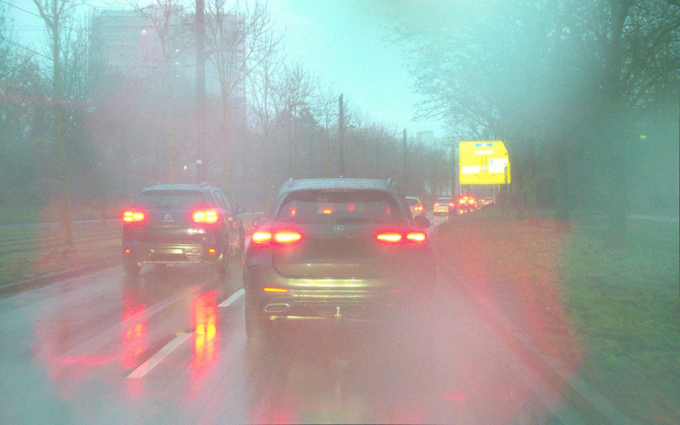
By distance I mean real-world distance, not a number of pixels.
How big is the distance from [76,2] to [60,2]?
496 millimetres

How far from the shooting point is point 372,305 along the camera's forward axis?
1086 cm

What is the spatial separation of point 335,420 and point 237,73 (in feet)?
120

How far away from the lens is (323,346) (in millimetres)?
10779

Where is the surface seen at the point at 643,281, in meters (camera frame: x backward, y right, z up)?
(-18.15, 4.57, -1.08)

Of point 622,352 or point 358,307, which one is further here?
point 358,307

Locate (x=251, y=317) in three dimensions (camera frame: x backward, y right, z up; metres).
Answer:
(-10.87, -0.77, -0.97)

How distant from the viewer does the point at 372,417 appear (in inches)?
424

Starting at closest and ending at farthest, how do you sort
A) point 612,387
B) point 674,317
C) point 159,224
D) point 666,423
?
point 666,423 → point 612,387 → point 674,317 → point 159,224

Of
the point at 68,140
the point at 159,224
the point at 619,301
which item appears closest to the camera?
the point at 619,301

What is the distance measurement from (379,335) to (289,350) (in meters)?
0.82

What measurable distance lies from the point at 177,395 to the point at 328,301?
1563 mm

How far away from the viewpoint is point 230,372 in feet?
34.9

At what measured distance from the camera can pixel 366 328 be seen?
10.8 meters

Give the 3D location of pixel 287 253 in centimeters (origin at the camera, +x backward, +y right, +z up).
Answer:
(-1095, -46, -41)

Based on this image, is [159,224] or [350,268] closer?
[350,268]

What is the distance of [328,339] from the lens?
426 inches

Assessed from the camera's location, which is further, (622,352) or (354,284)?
(354,284)

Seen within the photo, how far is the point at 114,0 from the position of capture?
25.0 metres

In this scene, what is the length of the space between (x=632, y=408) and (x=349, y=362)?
11.9 feet

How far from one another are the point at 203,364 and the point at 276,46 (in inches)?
1386

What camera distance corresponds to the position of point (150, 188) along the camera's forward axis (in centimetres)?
2062

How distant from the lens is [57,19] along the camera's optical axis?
2531 cm
